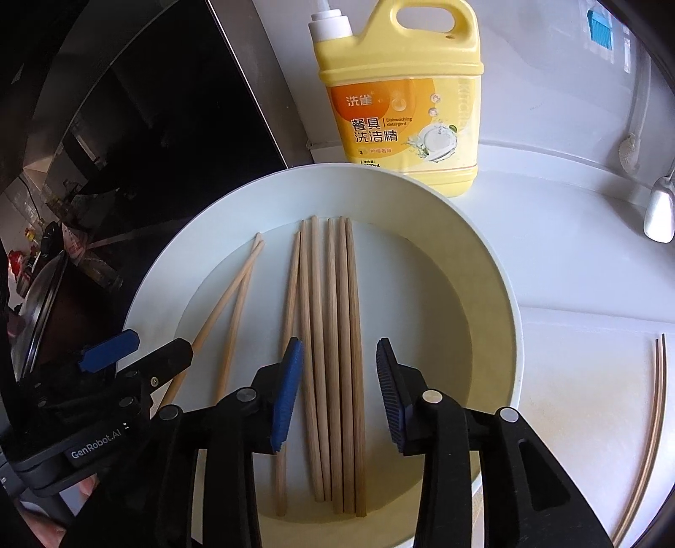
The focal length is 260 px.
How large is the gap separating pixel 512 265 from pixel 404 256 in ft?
0.344

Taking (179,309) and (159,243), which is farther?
(159,243)

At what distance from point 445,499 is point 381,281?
16.6 centimetres

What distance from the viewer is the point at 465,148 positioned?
196 millimetres

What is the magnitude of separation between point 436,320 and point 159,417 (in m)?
0.169

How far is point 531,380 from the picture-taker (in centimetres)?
14.0

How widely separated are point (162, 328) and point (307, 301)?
15.1 cm

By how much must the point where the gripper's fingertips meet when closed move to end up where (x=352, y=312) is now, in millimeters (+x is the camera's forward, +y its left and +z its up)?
(58, -8, 18)

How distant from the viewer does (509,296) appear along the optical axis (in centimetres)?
11.0

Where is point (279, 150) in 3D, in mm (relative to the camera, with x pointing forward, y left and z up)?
(244, 64, 146)

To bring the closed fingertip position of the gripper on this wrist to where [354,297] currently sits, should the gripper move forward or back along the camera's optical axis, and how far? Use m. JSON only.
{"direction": "forward", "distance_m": 0.063}

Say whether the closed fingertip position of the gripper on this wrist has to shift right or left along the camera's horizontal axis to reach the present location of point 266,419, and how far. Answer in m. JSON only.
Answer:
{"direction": "left", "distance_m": 0.024}

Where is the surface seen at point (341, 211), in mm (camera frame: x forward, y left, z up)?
(230, -2, 69)

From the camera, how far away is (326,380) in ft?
0.553

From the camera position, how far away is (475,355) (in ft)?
0.487

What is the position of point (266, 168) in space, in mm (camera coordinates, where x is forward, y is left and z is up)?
(262, 82, 134)

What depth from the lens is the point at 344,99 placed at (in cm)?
17.2

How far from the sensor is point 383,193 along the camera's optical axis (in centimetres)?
19.2

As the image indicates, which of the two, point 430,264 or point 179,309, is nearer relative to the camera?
point 430,264

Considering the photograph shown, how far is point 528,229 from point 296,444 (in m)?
0.285

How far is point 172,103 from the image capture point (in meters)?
0.183

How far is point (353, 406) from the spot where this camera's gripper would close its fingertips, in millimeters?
47

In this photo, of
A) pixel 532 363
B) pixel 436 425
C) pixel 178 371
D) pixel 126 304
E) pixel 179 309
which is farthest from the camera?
pixel 126 304

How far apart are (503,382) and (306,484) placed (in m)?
0.134

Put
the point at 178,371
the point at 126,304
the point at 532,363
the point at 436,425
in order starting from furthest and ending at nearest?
the point at 126,304 > the point at 532,363 > the point at 178,371 > the point at 436,425

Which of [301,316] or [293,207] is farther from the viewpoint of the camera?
[293,207]

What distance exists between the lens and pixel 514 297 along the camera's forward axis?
4.30 inches
